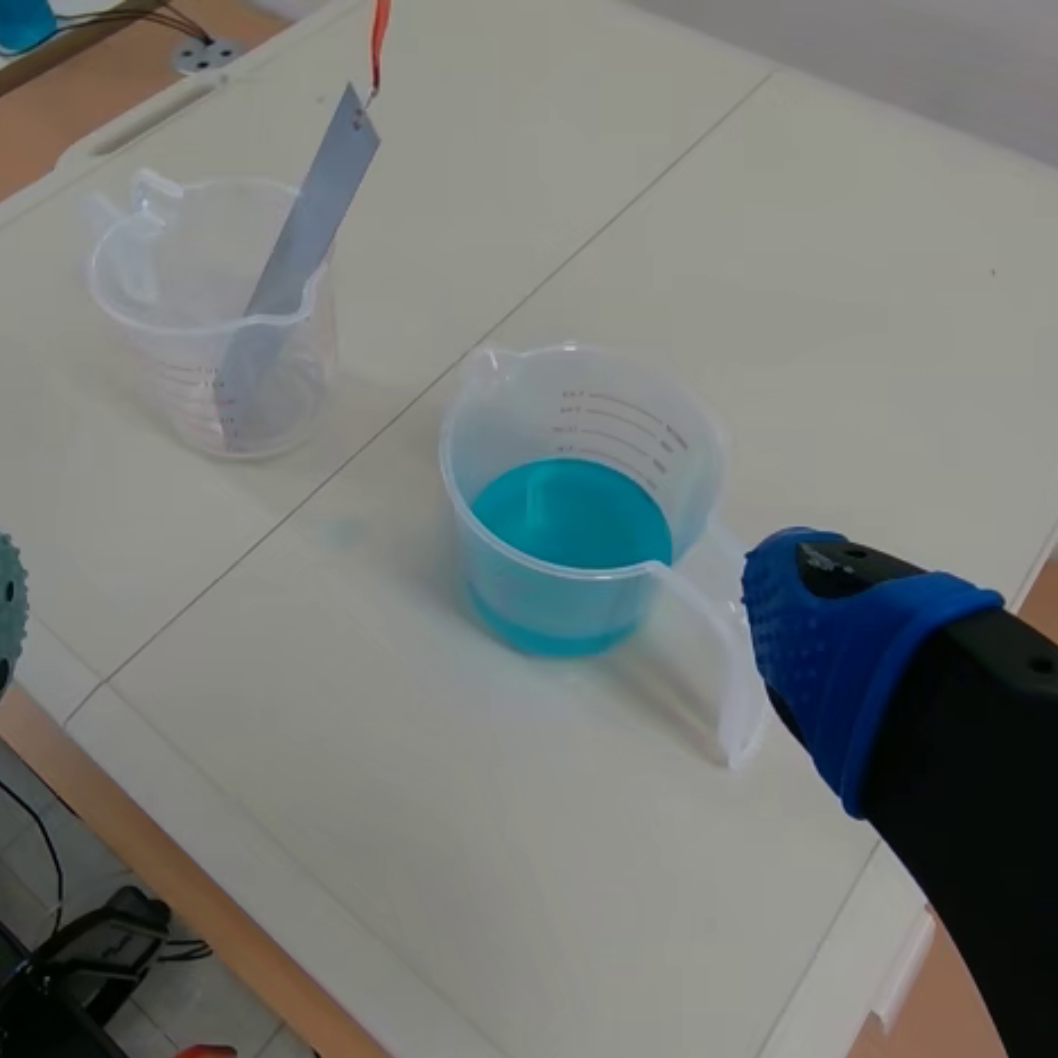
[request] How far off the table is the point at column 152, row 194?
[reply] 8.0 centimeters
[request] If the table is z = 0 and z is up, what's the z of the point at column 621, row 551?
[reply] 1.8 centimeters
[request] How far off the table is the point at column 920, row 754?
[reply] 23.0 centimeters
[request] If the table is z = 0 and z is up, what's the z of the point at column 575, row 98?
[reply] 0.0 centimeters
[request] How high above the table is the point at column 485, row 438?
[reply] 6.0 centimeters
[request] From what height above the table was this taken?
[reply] 31.4 centimeters
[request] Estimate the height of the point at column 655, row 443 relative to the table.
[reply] 5.8 centimeters
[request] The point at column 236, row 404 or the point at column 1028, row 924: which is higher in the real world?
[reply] The point at column 1028, row 924
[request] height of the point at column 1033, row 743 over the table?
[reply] 24.4 centimeters
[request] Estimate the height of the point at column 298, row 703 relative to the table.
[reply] 0.0 centimeters
